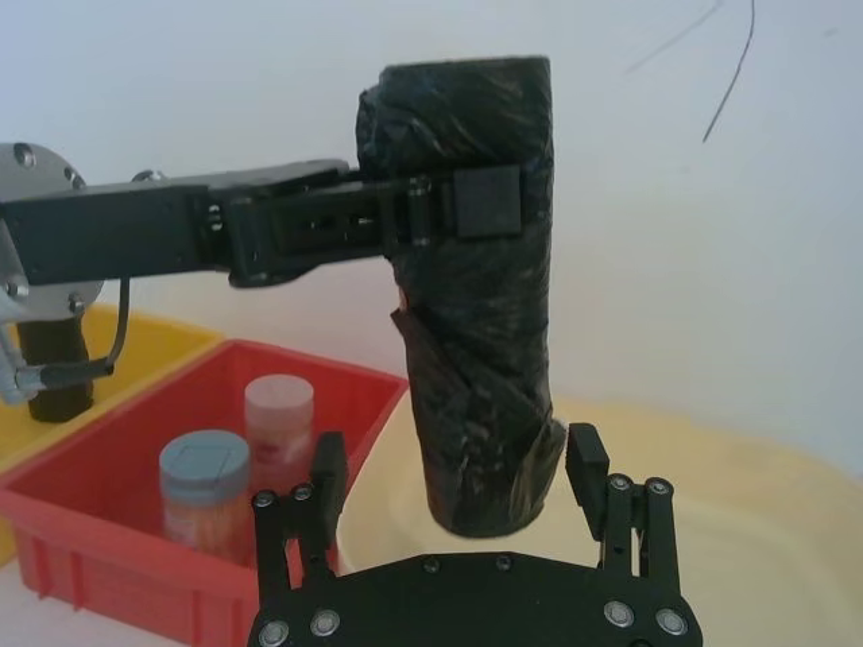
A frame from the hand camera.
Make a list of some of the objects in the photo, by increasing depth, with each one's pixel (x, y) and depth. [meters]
- jar with gray lid: [205, 475]; 0.299 m
- red plastic bin: [85, 512]; 0.347 m
- jar with pink lid: [279, 411]; 0.379 m
- beige plastic basin: [770, 535]; 0.445 m
- yellow plastic bin: [155, 347]; 0.512 m

